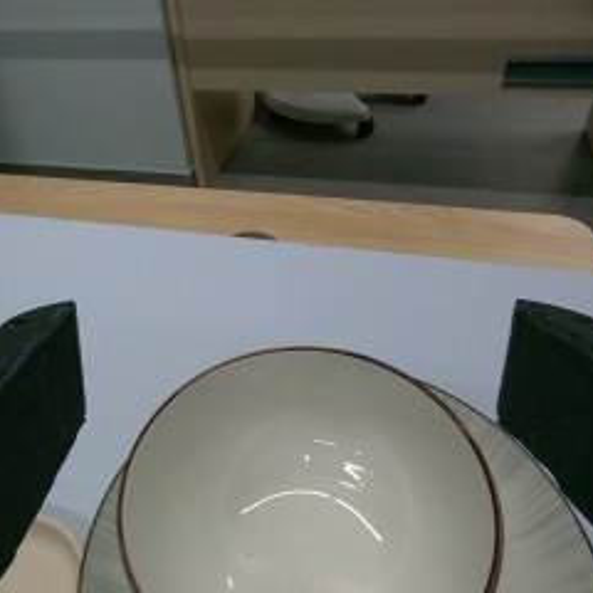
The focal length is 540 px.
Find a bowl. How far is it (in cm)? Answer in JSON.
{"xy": [307, 485], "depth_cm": 22.5}
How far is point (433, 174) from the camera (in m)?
1.482
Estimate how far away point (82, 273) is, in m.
0.372
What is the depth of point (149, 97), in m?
1.393
